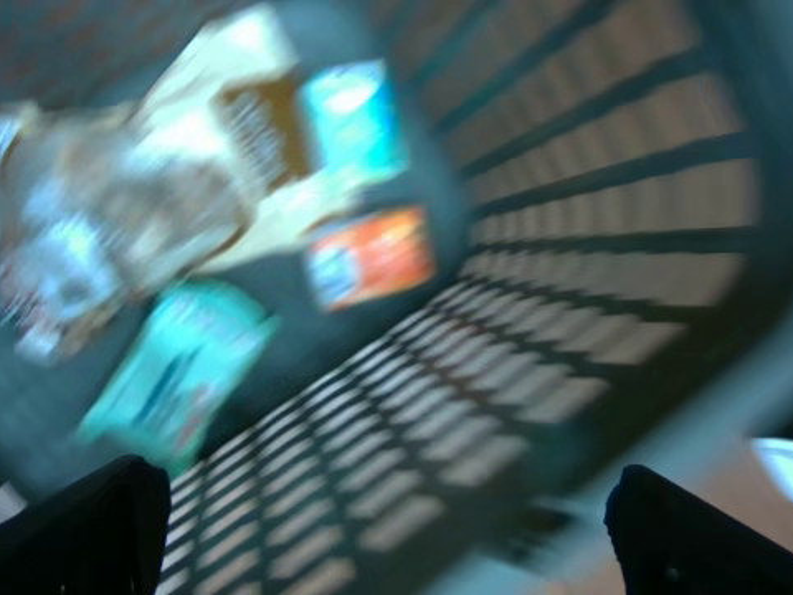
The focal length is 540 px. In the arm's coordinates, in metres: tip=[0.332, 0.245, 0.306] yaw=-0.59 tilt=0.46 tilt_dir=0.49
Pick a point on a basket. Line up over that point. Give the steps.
Basket: pixel (438, 412)
Where the gripper would land: (288, 327)
Offset right in the picture ≈ 0.058 m
Offset up in the picture ≈ -0.024 m
Picture right, in the arm's axes = (cos(yaw), sin(yaw)) = (cos(-0.59), sin(-0.59)) = (0.831, -0.556)
Picture up, in the arm's axes = (-sin(yaw), cos(yaw)) = (0.556, 0.831)
Move = offset right × picture right + offset up × picture up = 0.058 × (0.831, -0.556) + (-0.024) × (0.556, 0.831) = (0.035, -0.052) m
Target = tip + move = (0.332, 0.245) + (0.035, -0.052) = (0.367, 0.193) m
Distance to move = √(0.035² + (-0.052)²) = 0.063 m
Lined up before moving (within 0.02 m)? 0.063 ≥ 0.02, so no
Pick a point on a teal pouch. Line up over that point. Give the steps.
Teal pouch: pixel (207, 333)
Where the gripper would land: (288, 327)
Offset right in the picture ≈ -0.051 m
Offset up in the picture ≈ -0.001 m
Picture right, in the arm's axes = (cos(yaw), sin(yaw)) = (cos(-0.59), sin(-0.59)) = (0.831, -0.556)
Picture up, in the arm's axes = (-sin(yaw), cos(yaw)) = (0.556, 0.831)
Move = offset right × picture right + offset up × picture up = -0.051 × (0.831, -0.556) + (-0.001) × (0.556, 0.831) = (-0.043, 0.028) m
Target = tip + move = (0.332, 0.245) + (-0.043, 0.028) = (0.289, 0.273) m
Distance to move = √((-0.043)² + 0.028²) = 0.051 m
Lined up before moving (within 0.02 m)? 0.051 ≥ 0.02, so no
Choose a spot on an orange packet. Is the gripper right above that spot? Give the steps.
Orange packet: pixel (369, 257)
Where the gripper would land: (288, 327)
Offset right in the picture ≈ 0.054 m
Offset up in the picture ≈ 0.049 m
Picture right, in the arm's axes = (cos(yaw), sin(yaw)) = (cos(-0.59), sin(-0.59)) = (0.831, -0.556)
Picture up, in the arm's axes = (-sin(yaw), cos(yaw)) = (0.556, 0.831)
Move = offset right × picture right + offset up × picture up = 0.054 × (0.831, -0.556) + 0.049 × (0.556, 0.831) = (0.072, 0.011) m
Target = tip + move = (0.332, 0.245) + (0.072, 0.011) = (0.404, 0.256) m
Distance to move = √(0.072² + 0.011²) = 0.073 m
Lined up (within 0.02 m)? 0.073 ≥ 0.02, so no
